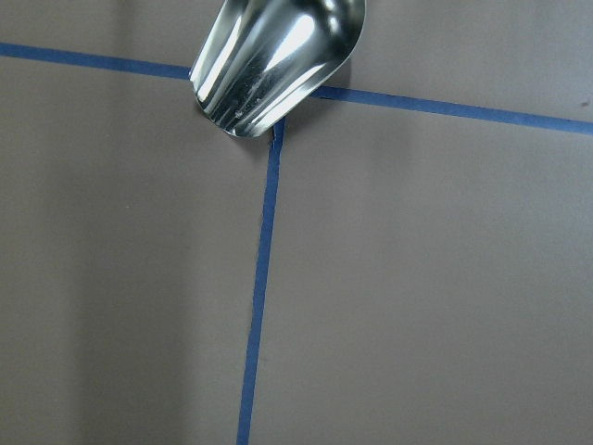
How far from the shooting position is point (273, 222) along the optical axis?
1.162 feet

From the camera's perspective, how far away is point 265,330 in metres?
0.359

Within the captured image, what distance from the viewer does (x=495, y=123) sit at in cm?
36.4

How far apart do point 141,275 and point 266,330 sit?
0.112 metres

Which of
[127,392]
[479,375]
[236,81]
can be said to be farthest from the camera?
[479,375]

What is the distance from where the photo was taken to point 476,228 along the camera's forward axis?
0.368 meters

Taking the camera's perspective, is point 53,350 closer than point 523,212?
Yes

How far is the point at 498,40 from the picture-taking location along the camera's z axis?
1.180ft

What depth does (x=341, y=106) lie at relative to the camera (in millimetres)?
353

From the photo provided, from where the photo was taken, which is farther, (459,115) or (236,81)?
(459,115)

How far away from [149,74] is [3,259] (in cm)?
18.7

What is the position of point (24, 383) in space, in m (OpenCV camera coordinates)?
(-0.222, 0.132, 0.346)

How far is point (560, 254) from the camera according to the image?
37.5cm

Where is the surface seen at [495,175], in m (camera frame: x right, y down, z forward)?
(0.169, -0.039, 0.366)

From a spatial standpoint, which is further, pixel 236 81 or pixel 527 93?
pixel 527 93

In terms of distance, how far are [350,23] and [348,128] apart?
79 millimetres

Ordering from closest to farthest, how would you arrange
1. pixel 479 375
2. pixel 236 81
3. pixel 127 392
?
pixel 236 81
pixel 127 392
pixel 479 375

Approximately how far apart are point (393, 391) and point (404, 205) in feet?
0.529

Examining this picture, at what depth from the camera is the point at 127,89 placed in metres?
0.339

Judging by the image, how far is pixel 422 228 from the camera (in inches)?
14.33

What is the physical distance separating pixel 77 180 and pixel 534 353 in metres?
0.414

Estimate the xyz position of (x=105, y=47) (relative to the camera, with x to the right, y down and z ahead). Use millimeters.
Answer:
(-151, -136, 336)

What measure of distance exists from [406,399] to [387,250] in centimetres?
13.1
